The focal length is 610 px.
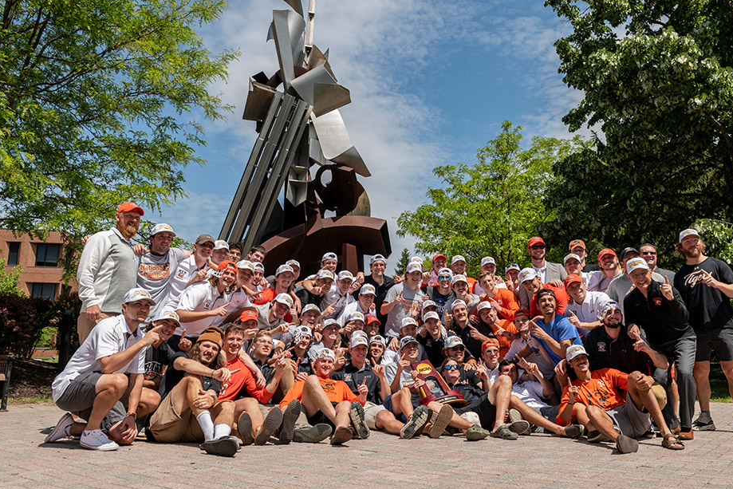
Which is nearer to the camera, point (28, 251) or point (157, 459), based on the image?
point (157, 459)

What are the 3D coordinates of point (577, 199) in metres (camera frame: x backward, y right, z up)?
(-15.46, 5.43, 1.15)

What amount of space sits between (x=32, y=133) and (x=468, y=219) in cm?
1640

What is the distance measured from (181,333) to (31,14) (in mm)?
8252

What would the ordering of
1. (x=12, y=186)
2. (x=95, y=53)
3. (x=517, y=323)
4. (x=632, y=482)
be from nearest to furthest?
1. (x=632, y=482)
2. (x=517, y=323)
3. (x=12, y=186)
4. (x=95, y=53)

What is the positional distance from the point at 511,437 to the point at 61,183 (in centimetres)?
901

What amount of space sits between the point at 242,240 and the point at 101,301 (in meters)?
7.31

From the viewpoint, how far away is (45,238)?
11.4m

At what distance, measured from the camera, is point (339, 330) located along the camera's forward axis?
738 cm

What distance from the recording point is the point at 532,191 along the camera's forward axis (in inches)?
954

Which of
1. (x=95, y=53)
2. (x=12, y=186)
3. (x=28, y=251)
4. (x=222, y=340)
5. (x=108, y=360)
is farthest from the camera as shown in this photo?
(x=28, y=251)

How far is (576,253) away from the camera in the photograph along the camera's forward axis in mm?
8197

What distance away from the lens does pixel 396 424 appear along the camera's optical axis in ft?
21.0

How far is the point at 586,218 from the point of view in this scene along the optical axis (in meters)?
15.2

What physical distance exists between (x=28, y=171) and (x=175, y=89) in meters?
3.56

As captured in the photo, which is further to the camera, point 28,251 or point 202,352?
point 28,251

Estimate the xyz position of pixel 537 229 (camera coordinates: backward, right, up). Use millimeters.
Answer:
(-16348, 4639, 412)

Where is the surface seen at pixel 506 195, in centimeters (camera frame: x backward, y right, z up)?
(-2384, 553, 196)

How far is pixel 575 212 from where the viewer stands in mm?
15494

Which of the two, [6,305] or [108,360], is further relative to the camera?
[6,305]

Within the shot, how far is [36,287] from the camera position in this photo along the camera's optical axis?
4807cm

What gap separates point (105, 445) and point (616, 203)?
13.7 meters

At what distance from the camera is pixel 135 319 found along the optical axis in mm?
5036
